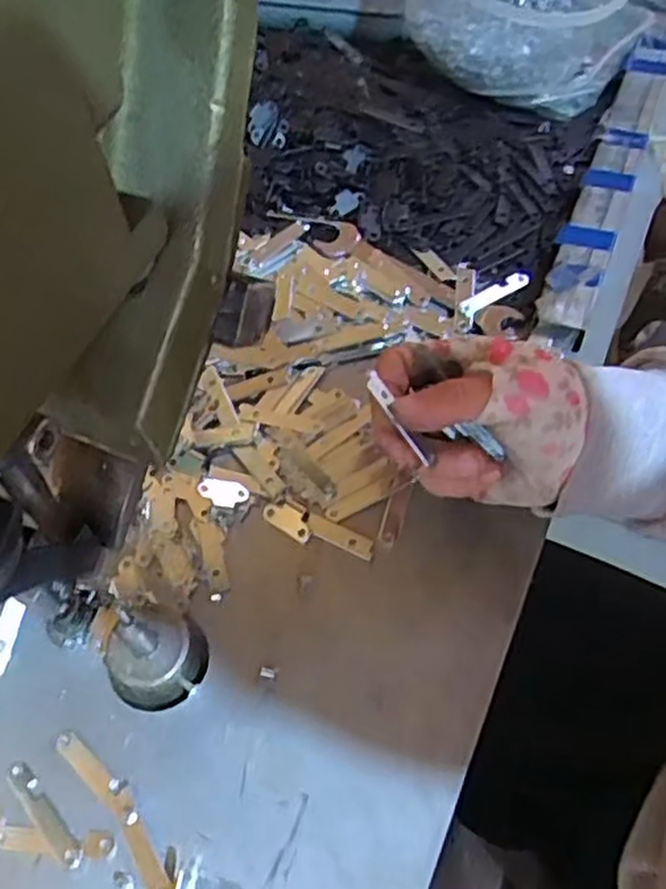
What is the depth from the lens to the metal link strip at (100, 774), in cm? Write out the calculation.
Edge pixels: (59, 735), (137, 820)
Physical span across the view ~ 5.2 cm
Span in the image = sqrt((137 - 59)**2 + (820 - 735)**2) = 115 px
Focal length ~ 770 px
Depth = focal length * physical span / span in the image = 770 * 5.2 / 115 = 34.8 cm
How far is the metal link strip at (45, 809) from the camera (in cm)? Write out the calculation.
Edge pixels: (11, 766), (77, 866)
Physical span across the view ~ 5.3 cm
Span in the image = sqrt((77 - 11)**2 + (866 - 766)**2) = 120 px
Depth = focal length * physical span / span in the image = 770 * 5.3 / 120 = 34.0 cm
